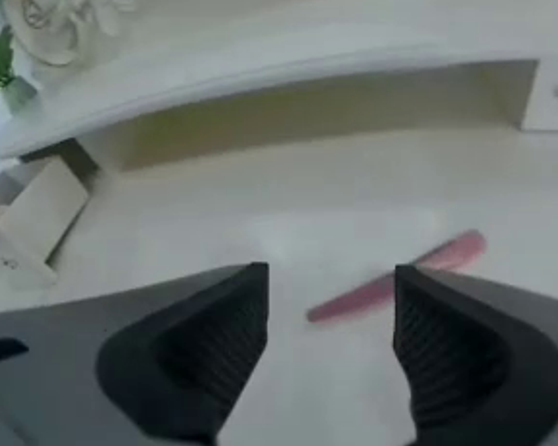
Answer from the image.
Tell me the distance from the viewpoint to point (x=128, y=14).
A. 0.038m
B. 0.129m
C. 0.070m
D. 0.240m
D. 0.240m
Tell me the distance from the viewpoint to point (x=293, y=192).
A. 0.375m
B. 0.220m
B. 0.220m
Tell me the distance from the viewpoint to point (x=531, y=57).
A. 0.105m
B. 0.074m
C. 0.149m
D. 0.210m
A. 0.105m
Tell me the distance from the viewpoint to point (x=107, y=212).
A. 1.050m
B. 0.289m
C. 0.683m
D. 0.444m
B. 0.289m
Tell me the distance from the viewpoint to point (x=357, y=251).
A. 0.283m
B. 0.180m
B. 0.180m
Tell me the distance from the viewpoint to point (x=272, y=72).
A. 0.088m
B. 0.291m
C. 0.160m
C. 0.160m
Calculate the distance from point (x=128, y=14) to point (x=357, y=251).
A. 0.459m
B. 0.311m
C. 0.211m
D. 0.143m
B. 0.311m
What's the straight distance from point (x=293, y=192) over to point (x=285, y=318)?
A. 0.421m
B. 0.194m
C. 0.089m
C. 0.089m
